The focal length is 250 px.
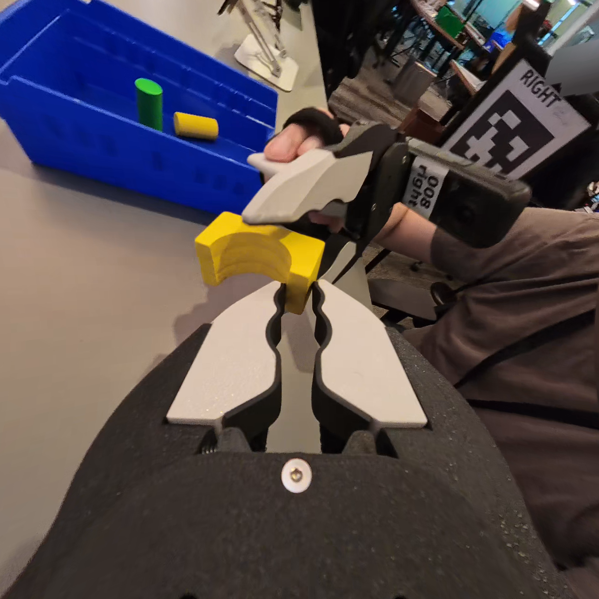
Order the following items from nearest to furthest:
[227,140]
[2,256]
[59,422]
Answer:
1. [59,422]
2. [2,256]
3. [227,140]

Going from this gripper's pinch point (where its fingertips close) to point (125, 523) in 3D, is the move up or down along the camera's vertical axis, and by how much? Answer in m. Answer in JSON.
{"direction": "down", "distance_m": 0.046}

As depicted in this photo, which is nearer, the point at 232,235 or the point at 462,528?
the point at 462,528

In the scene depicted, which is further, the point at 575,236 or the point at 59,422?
the point at 575,236

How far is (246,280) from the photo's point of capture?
34.6cm

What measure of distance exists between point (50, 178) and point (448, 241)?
0.532m

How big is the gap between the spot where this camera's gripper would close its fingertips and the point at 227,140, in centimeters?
43.8

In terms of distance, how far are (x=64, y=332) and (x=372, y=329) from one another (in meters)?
0.284

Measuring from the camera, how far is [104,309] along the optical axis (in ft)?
0.843

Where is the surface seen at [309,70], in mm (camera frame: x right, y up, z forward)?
(36, 779, 856)

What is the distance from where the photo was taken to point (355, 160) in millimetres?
143

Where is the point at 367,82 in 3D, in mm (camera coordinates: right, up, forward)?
(878, 2818, 3268)

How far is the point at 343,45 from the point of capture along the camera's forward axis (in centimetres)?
157.7

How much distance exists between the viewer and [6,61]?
24.3cm

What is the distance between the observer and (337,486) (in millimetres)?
48

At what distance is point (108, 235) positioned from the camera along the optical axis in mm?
292

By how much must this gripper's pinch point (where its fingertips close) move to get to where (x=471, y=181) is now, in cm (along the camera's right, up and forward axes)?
(11.2, 6.8, 1.8)

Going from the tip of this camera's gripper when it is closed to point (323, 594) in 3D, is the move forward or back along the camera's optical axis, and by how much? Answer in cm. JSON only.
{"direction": "back", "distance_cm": 10.8}

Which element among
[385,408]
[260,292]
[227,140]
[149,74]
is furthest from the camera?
[227,140]

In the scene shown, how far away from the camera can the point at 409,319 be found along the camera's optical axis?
1351 millimetres

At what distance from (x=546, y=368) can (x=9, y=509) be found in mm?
514

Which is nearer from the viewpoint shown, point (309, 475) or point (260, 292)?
point (309, 475)

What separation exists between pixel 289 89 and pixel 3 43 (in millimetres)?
653

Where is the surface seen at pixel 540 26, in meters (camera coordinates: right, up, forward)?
(1.758, 1.988, 1.834)

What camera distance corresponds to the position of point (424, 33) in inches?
151.72

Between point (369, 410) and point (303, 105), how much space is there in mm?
879

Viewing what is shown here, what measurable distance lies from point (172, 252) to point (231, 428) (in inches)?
12.08
